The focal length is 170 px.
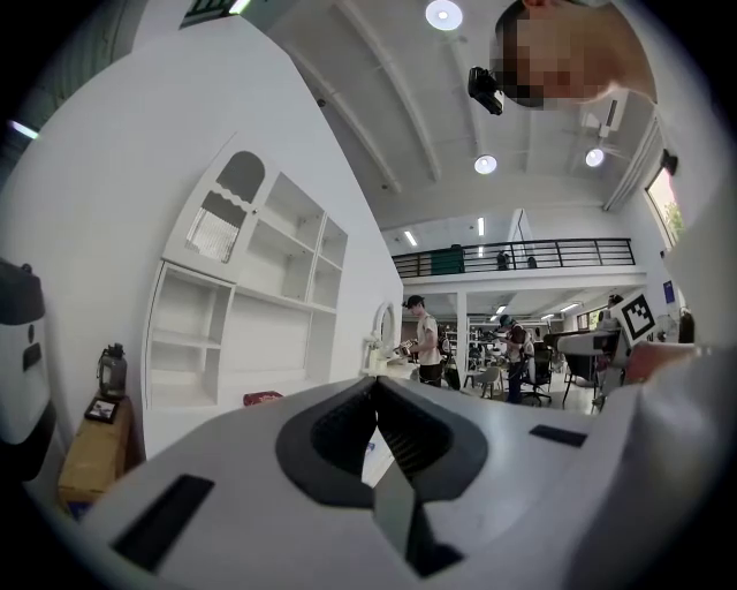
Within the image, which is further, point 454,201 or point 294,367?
point 454,201

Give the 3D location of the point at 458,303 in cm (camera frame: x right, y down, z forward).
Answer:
(215.7, 27.6, 406.5)

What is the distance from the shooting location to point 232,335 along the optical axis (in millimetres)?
769

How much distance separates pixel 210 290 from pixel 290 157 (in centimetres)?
111.4

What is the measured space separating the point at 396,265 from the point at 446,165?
11.417ft

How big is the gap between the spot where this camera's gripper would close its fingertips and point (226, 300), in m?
0.765

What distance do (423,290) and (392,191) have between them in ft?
11.590

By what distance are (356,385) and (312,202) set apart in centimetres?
115.5

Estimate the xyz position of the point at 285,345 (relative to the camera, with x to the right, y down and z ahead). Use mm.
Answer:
(-585, 353, 1069)

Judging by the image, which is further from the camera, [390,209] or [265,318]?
[390,209]

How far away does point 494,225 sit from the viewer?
5108 mm

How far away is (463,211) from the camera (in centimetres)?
472.9

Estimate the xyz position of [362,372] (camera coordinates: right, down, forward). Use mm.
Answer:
(-113, 904, 1850)

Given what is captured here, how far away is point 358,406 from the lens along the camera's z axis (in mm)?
86

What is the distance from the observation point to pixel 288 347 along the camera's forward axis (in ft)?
3.575

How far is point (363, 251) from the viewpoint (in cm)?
195.4

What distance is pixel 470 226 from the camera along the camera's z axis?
5283 millimetres

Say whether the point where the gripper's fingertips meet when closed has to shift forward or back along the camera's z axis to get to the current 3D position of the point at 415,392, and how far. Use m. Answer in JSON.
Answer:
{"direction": "back", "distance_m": 0.025}

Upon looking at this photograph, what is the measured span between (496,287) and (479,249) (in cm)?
123.8

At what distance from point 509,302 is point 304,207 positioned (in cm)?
602.9

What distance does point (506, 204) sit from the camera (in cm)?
419.3

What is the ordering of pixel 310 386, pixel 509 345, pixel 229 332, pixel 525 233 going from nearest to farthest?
pixel 229 332 → pixel 310 386 → pixel 509 345 → pixel 525 233

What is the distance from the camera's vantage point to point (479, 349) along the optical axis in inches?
151.99

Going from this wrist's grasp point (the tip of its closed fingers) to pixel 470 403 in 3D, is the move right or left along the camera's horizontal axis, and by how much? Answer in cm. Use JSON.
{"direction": "right", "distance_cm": 3.9}

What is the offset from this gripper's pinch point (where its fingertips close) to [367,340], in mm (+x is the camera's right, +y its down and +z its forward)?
(-56, 487, 1802)

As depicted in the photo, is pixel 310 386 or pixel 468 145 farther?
pixel 468 145

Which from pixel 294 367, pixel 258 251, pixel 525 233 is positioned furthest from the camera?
pixel 525 233
